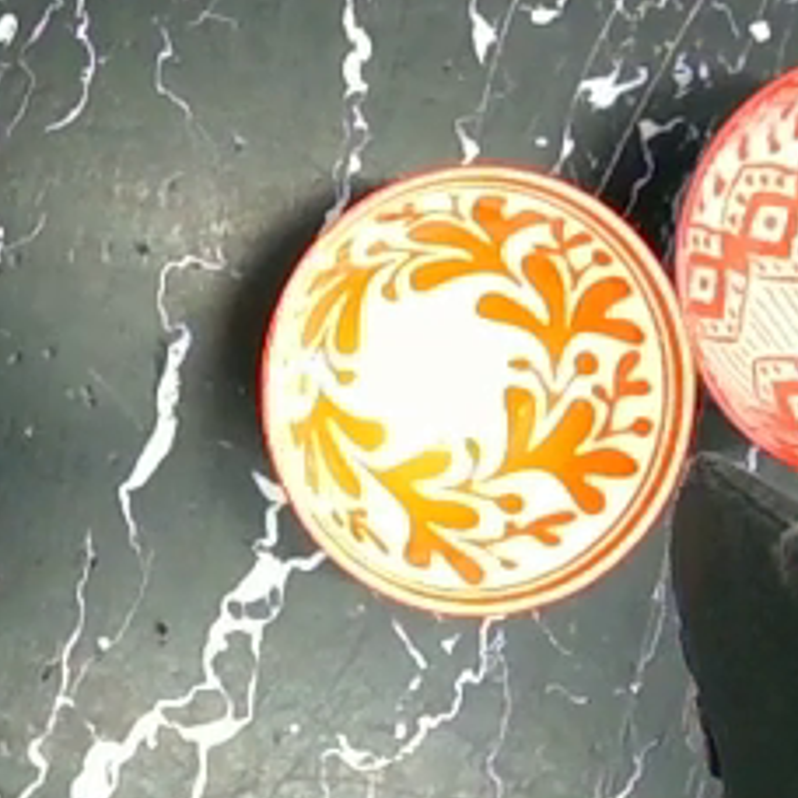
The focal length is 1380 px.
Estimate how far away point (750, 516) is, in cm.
12.3
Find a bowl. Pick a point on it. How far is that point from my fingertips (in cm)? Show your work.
Where the fingertips would meet: at (268, 475), depth ~ 14.9 cm
Bowl: at (477, 362), depth ~ 39.1 cm
Ahead = object depth - fingertip depth = 39.1 - 14.9 = 24.2 cm
Right of the fingertips ~ 5.6 cm
Down from the fingertips ~ -0.1 cm
Distance = sqrt(ahead**2 + right**2 + down**2) = sqrt(24.2**2 + 5.6**2 + (-0.1)**2) = 24.8 cm
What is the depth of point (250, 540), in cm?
39.6
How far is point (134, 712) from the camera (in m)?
0.390
